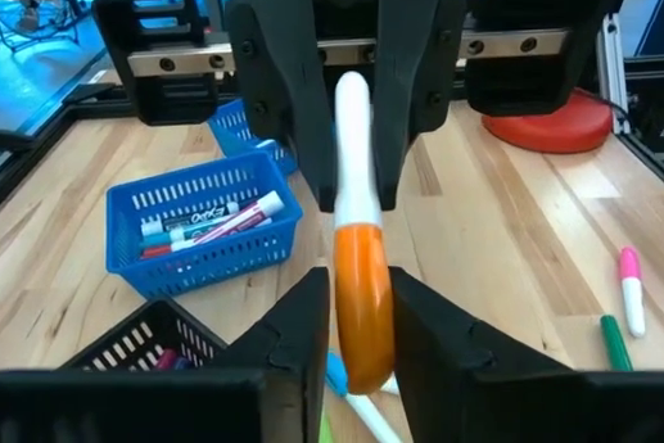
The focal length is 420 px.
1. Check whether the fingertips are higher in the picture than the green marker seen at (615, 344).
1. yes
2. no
1. yes
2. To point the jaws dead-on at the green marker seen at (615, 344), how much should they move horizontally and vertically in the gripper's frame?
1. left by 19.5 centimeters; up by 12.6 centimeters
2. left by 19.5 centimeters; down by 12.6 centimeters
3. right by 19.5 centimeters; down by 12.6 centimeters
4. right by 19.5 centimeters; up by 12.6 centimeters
3. right by 19.5 centimeters; down by 12.6 centimeters
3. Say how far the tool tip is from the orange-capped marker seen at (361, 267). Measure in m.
0.014 meters
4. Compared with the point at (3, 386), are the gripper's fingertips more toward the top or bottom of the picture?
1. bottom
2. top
2. top
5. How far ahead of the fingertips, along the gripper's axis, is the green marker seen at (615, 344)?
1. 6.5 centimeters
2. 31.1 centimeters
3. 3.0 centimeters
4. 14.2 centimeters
4. 14.2 centimeters
